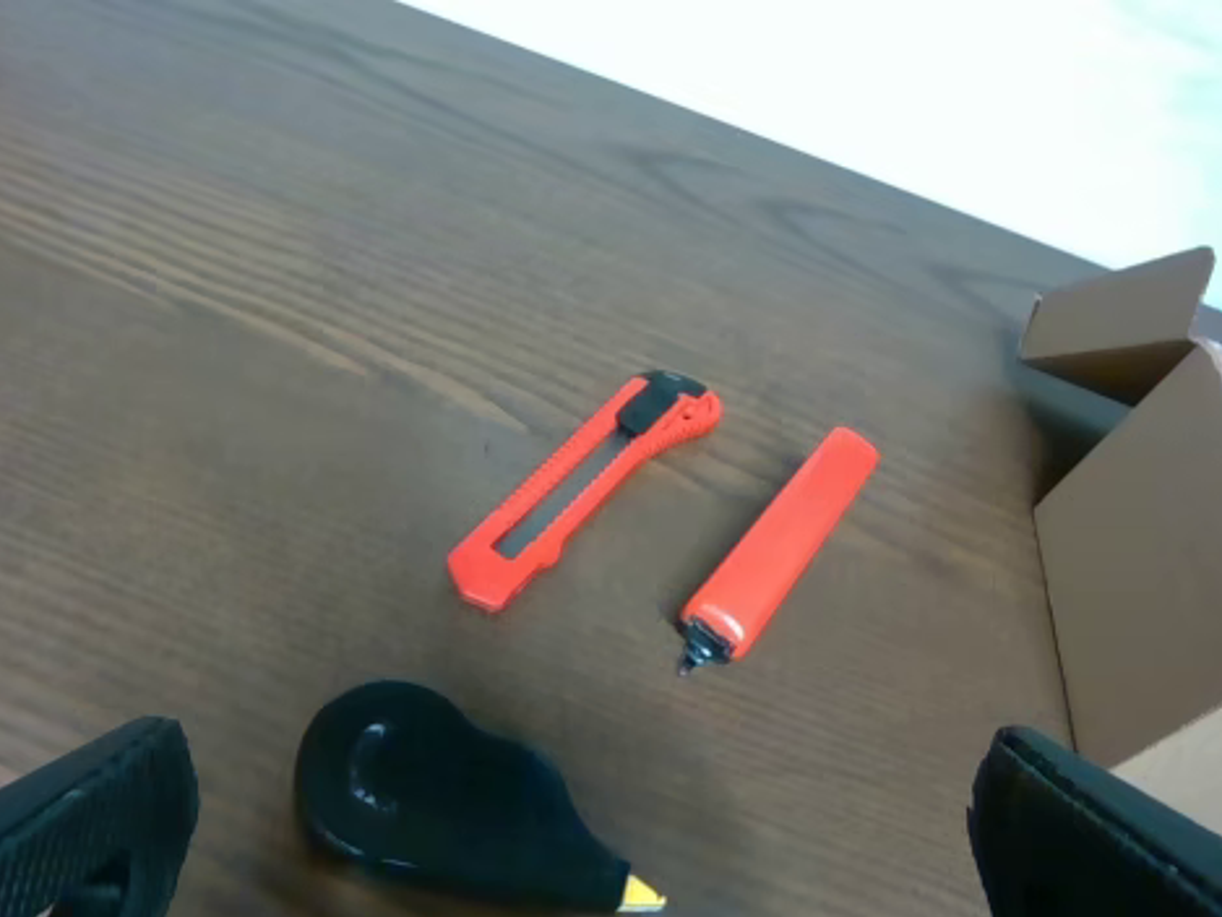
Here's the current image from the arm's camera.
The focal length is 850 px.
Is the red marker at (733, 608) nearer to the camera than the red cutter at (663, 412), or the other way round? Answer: red marker
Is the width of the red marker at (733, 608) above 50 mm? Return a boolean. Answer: false
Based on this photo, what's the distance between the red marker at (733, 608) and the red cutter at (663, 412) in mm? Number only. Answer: 97
